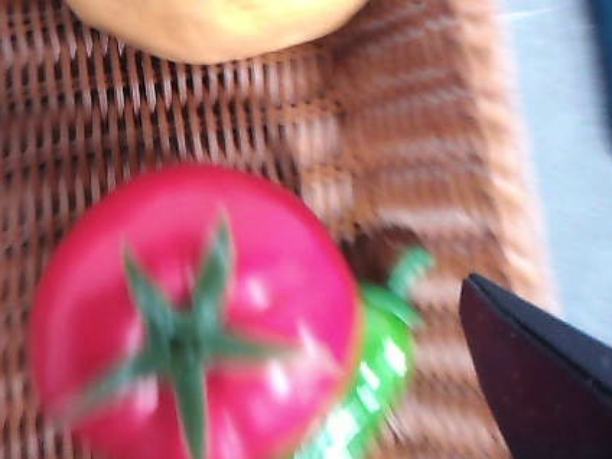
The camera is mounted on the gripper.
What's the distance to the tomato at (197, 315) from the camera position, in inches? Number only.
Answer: 5.6
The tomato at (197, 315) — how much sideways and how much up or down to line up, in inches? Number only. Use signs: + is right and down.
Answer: (-0.2, +0.6)
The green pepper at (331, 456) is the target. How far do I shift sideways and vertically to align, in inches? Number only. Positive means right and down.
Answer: (+1.2, +3.1)
